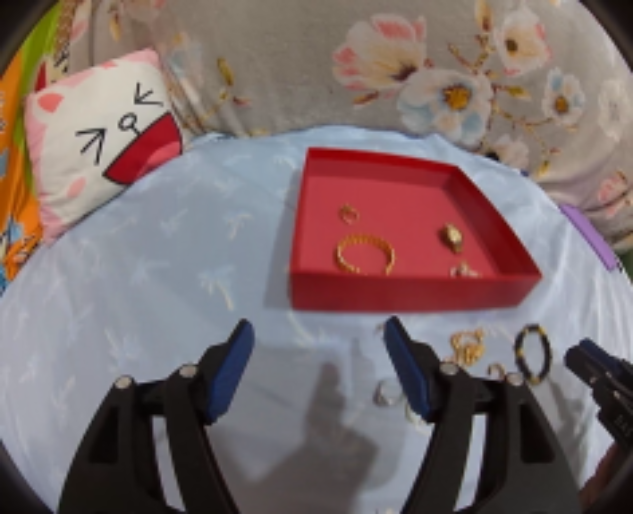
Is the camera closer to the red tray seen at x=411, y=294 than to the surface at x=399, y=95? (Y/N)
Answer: Y
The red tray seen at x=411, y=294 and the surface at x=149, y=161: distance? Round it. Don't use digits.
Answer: eighteen inches
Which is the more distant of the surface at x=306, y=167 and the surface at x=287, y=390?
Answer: the surface at x=306, y=167
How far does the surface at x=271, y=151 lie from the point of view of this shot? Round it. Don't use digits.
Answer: fifteen inches
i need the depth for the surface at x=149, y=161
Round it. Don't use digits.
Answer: fourteen inches
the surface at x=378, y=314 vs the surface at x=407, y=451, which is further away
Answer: the surface at x=378, y=314
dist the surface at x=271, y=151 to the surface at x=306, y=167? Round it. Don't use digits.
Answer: five inches
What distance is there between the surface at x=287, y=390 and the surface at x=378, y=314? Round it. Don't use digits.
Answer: four inches
